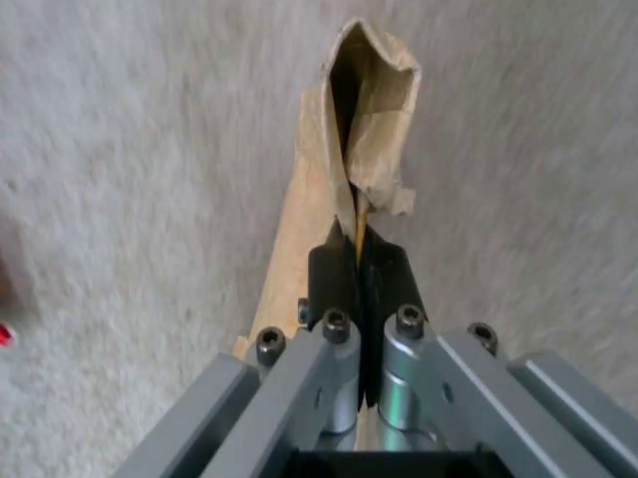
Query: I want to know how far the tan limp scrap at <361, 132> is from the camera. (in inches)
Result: approximately 5.0 inches
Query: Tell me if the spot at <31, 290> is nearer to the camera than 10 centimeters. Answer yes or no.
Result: no
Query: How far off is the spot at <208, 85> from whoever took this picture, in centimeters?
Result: approximately 17.3 centimeters
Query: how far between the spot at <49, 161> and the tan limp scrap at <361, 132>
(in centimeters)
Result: approximately 19.2 centimeters
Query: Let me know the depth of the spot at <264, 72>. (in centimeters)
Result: approximately 16.7 centimeters
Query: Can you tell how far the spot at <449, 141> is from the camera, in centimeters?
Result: approximately 15.5 centimeters
